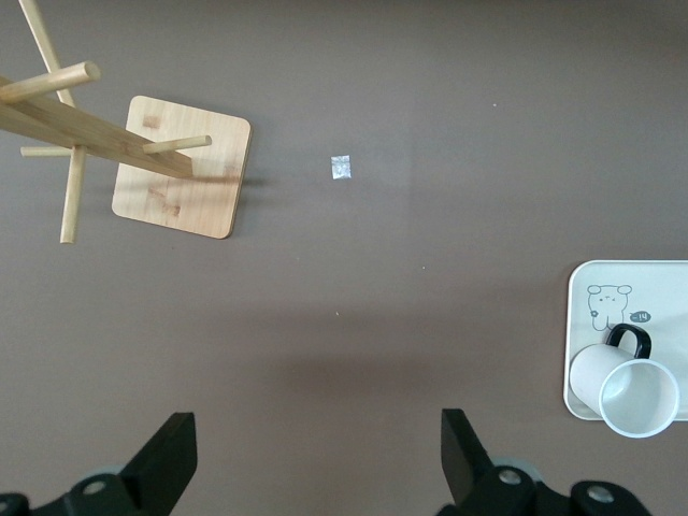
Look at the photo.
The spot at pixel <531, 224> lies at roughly 55.1 cm from the camera.
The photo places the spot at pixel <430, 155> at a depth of 54.6 cm.
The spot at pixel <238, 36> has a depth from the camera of 53.7 cm.
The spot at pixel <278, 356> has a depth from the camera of 57.1 cm.
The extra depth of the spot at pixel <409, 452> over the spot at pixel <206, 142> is 19.2 cm.
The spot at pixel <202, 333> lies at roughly 57.0 cm from the camera.
